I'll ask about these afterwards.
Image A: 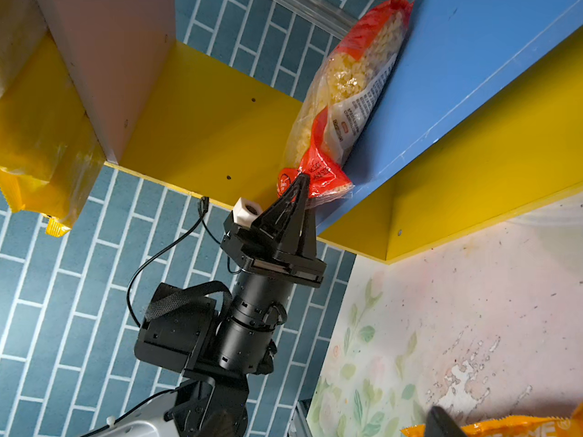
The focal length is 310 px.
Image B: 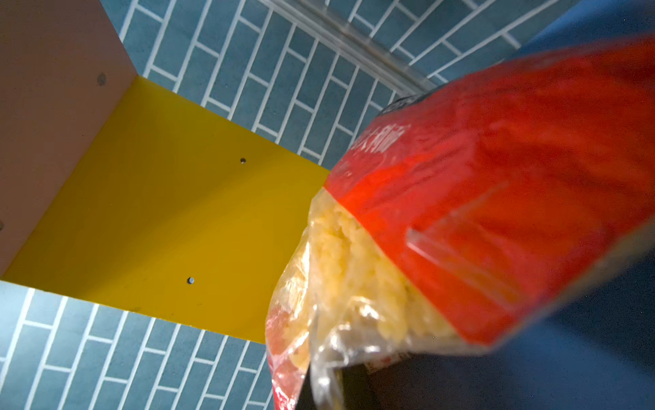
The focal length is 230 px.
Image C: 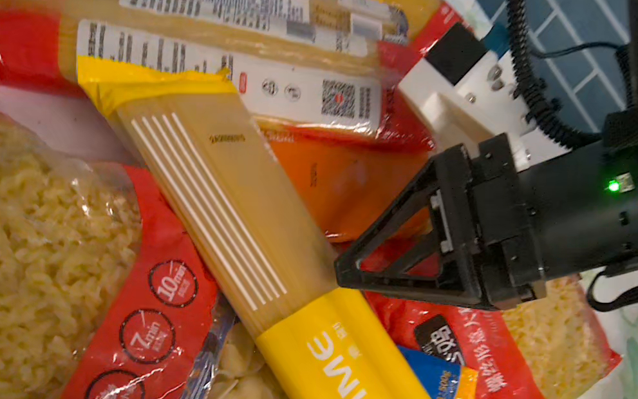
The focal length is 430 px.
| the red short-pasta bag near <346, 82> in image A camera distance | 12.4 inches |
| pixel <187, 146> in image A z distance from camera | 17.3 inches |
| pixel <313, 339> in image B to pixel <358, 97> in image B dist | 16.7 inches |
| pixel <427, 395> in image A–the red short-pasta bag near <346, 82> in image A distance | 12.8 inches |
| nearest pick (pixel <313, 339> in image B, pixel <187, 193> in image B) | pixel <313, 339> in image B |
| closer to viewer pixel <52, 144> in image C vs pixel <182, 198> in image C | pixel <182, 198> in image C |
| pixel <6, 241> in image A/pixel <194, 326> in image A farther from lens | pixel <6, 241> in image A |
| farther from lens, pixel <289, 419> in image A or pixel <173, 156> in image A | pixel <289, 419> in image A |
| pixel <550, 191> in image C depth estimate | 7.3 inches |
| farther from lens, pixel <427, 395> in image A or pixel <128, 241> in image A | pixel <128, 241> in image A |
